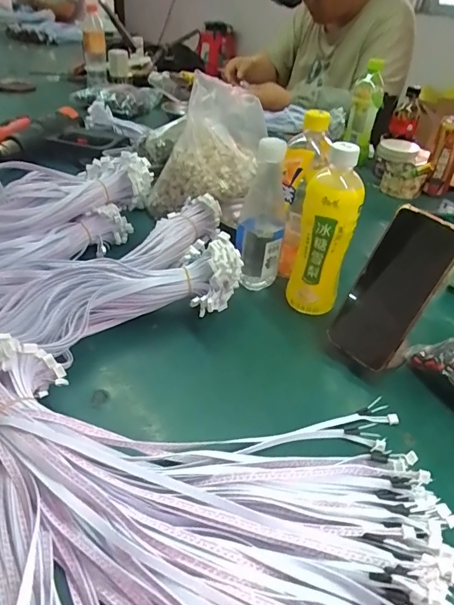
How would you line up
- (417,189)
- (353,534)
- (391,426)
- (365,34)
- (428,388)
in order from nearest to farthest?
(353,534), (391,426), (428,388), (417,189), (365,34)

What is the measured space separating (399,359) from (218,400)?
8.27 inches

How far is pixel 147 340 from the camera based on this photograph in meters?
0.515

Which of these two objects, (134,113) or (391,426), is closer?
(391,426)

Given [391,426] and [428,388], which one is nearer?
[391,426]

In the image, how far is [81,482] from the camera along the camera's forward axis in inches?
12.56

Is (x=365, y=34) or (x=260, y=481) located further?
(x=365, y=34)

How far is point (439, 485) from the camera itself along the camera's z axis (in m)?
0.380

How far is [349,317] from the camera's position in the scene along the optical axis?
0.480m

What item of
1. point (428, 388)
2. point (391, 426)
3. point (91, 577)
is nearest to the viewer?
point (91, 577)

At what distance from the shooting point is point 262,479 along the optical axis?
1.113 ft

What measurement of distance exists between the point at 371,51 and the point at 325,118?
811 mm

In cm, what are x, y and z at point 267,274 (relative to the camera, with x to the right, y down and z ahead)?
(5.4, -3.7, 58.7)

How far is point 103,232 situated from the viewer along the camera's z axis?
2.099ft

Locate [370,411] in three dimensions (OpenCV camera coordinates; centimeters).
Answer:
(14.2, 10.8, 43.7)

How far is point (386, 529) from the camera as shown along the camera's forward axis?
1.076ft

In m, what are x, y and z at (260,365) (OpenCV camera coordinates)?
(0.039, 0.073, 0.506)

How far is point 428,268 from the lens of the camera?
0.439 m

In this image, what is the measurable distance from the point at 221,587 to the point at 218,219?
47.7 cm

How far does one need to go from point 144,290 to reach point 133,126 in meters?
0.796

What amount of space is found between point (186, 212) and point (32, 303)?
0.275m

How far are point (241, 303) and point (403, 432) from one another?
0.245 metres

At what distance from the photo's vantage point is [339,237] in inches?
19.26
